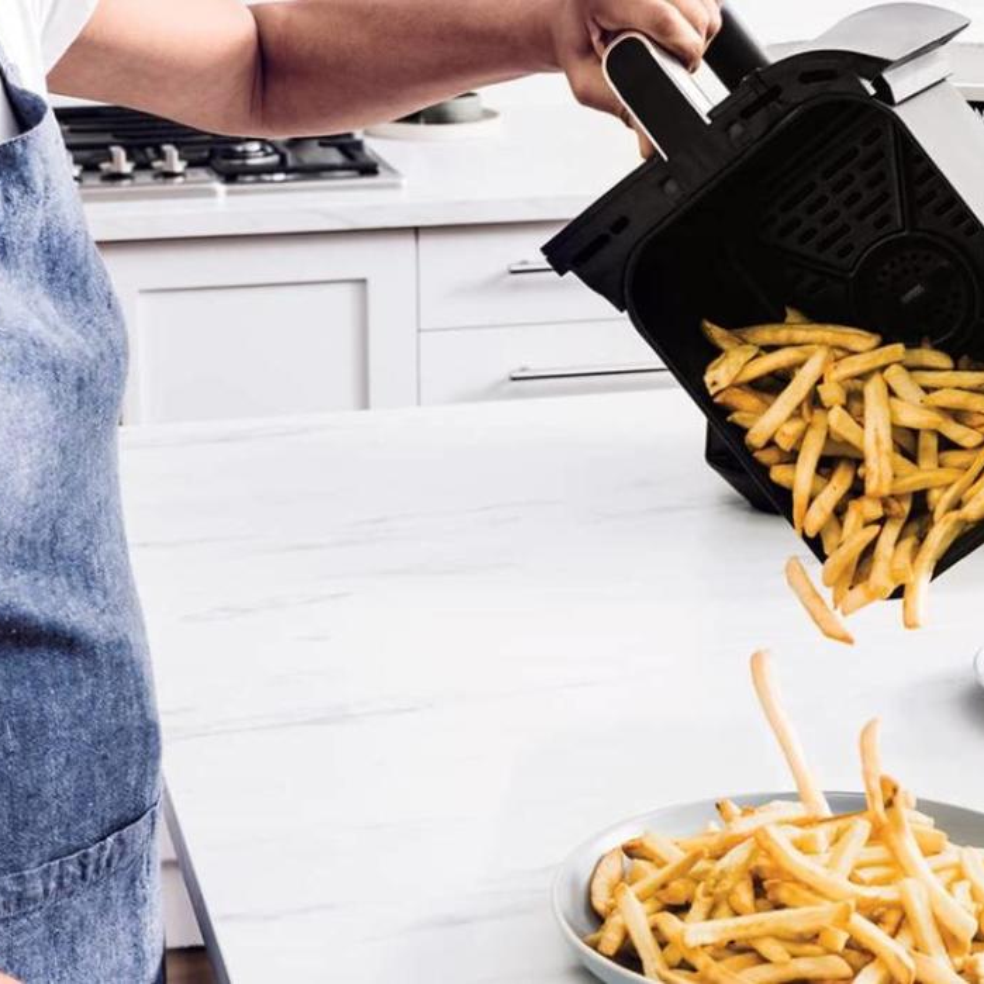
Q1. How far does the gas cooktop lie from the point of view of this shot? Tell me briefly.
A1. From where the picture was taken, the gas cooktop is about 3.07 meters away.

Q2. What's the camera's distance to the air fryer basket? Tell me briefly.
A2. Relative to the camera, the air fryer basket sits at a depth of 1.83 meters.

